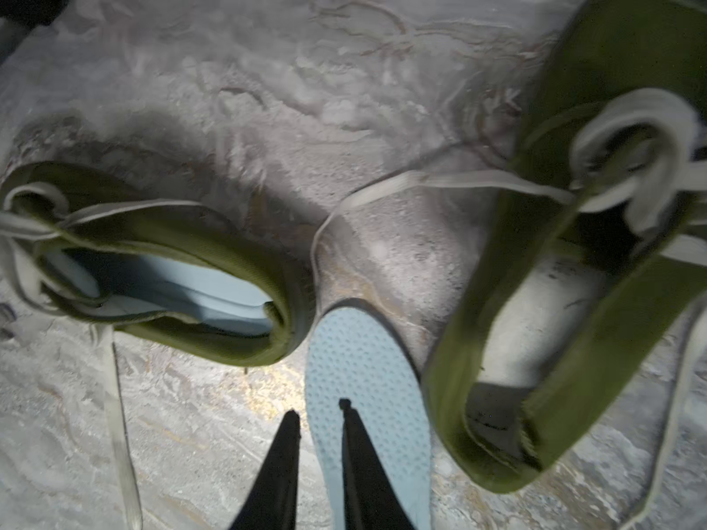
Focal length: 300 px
The actual distance between the surface at column 325, row 108 and the surface at column 227, row 34 is close to 0.093 m.
For the surface at column 26, row 494 versus the surface at column 433, row 240, the deeper object is the surface at column 26, row 494.
Depth-wise, of the surface at column 31, row 265 and the surface at column 227, row 34, the nearer is the surface at column 31, row 265.
The surface at column 600, row 468 is at a depth of 0.198 m.
The surface at column 325, row 108 lies at roughly 0.202 m from the camera.
The depth of the surface at column 447, row 295 is 0.202 m.
Measured point to point, the surface at column 26, row 494 and the surface at column 31, row 265 are 0.273 m apart.
The 3D distance between the surface at column 433, row 240 and the surface at column 447, row 295 comes to 0.035 m.
